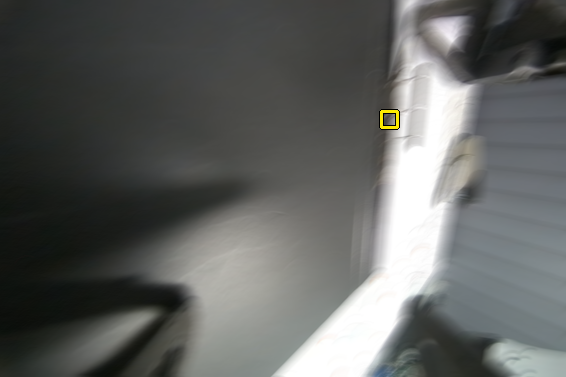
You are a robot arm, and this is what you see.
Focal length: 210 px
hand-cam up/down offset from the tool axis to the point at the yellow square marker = up: 51 millimeters
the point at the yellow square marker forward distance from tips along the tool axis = 154 millimeters
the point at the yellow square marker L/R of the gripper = right
